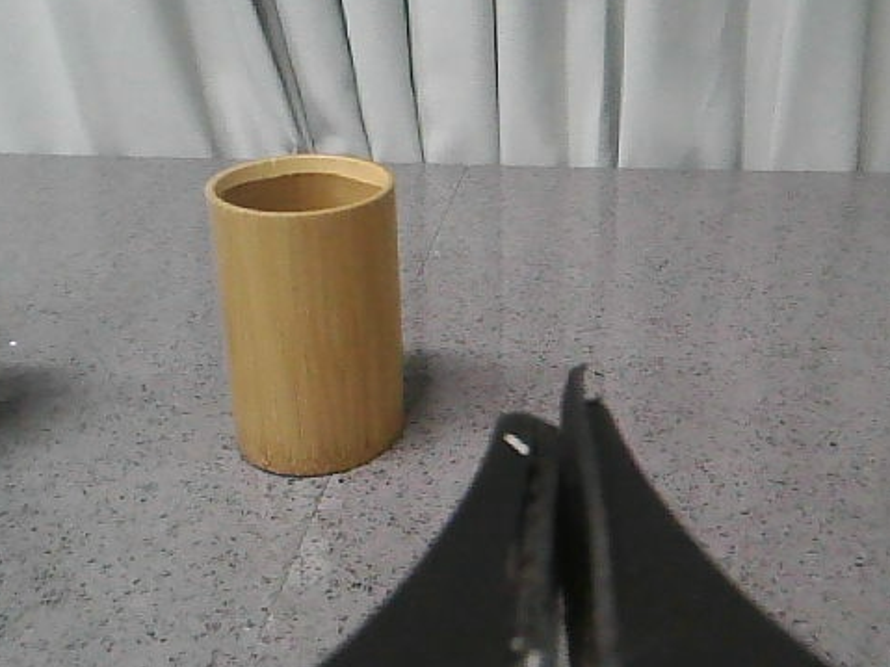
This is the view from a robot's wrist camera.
> Would you mind estimating how wide the tan bamboo holder at column 303, row 223 is? Use centimeters. No need to be exact. Spell it out.
Eight centimetres
> The tan bamboo holder at column 303, row 223 — real length? Use centimeters. No need to be exact. Spell it out.
Fifteen centimetres
